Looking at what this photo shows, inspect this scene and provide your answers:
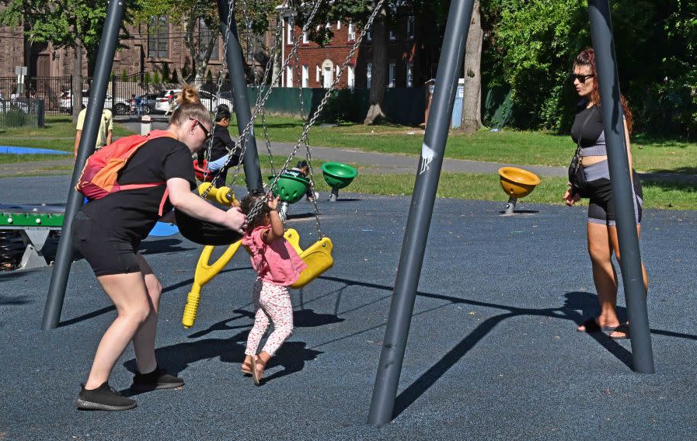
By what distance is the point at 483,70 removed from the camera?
156 ft

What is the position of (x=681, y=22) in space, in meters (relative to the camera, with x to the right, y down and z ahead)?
(12.17, -7.25, 38.20)

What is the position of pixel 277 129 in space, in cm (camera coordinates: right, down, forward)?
(-315, -407, 4671)

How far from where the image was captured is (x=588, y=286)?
849cm

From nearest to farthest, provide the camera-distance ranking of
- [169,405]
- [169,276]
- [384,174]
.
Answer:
1. [169,405]
2. [169,276]
3. [384,174]

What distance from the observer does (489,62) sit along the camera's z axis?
155 ft

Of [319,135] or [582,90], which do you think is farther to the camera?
[319,135]

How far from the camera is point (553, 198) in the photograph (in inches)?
645

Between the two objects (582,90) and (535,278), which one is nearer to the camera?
(582,90)

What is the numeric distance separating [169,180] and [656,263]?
232 inches

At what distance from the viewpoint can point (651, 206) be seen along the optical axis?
15.4 m

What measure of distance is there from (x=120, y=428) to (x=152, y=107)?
62353mm

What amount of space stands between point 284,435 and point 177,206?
46.1 inches

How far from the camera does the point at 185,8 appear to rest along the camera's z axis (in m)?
70.0

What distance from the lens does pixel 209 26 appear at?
34.5 m

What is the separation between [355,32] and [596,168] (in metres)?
58.2

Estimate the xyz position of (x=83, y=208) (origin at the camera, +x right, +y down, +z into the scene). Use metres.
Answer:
(-1.29, -0.06, 5.11)

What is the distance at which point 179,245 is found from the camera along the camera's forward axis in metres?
11.3

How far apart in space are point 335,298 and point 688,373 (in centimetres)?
307

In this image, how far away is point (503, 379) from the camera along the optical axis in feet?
18.9

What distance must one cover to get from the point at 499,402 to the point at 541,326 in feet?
6.07

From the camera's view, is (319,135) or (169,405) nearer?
(169,405)

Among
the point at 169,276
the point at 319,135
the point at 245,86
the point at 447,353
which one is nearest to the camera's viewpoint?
the point at 447,353
